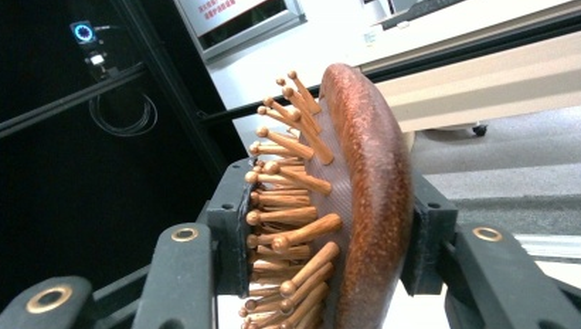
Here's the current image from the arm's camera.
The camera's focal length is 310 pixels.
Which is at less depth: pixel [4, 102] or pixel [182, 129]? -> pixel [4, 102]
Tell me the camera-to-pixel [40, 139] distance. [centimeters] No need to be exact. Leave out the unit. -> 111
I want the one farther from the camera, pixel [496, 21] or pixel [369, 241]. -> pixel [496, 21]
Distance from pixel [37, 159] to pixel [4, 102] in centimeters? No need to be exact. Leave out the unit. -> 21
